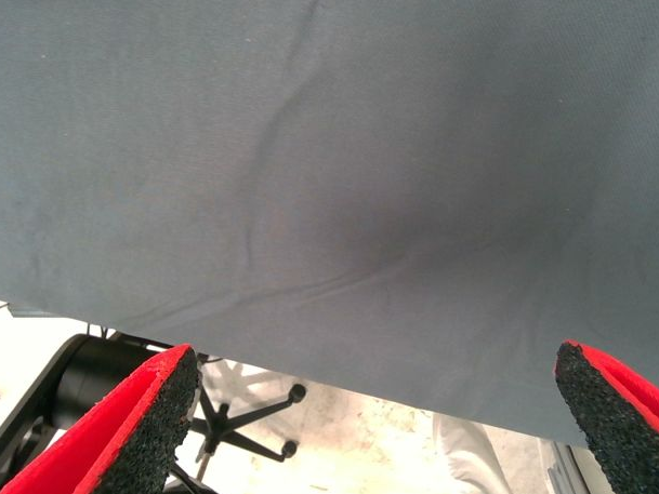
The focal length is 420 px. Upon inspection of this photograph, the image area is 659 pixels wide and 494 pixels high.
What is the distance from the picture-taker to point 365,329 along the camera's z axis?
24.1 centimetres

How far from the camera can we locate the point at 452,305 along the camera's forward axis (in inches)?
8.90

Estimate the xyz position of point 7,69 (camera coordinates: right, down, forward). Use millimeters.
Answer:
(-139, -76, 183)

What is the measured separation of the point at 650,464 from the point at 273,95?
169mm

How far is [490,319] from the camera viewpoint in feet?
0.751

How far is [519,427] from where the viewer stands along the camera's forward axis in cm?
27.1

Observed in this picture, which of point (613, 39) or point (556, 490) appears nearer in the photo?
point (613, 39)

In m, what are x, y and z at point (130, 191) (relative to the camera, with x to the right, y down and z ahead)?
(-0.099, -0.027, 0.208)

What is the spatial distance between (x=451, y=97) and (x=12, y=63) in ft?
0.612

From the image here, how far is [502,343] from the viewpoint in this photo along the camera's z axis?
237mm

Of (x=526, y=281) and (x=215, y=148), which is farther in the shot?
(x=526, y=281)

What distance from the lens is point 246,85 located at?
177mm

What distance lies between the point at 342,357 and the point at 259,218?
0.335 ft

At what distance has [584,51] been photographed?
0.158m

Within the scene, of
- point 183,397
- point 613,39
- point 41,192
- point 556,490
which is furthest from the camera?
point 556,490

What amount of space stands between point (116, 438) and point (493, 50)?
0.173 m

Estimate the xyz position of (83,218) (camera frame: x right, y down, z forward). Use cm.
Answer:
(-12.8, -1.5, 21.8)

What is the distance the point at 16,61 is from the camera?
18.0 centimetres

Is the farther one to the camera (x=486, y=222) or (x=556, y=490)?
(x=556, y=490)

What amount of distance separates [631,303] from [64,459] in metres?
0.251

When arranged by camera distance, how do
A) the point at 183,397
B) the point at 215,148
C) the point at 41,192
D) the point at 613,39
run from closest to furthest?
the point at 183,397
the point at 613,39
the point at 215,148
the point at 41,192

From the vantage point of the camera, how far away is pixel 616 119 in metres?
0.169

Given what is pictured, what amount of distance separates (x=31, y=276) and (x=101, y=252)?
51 millimetres
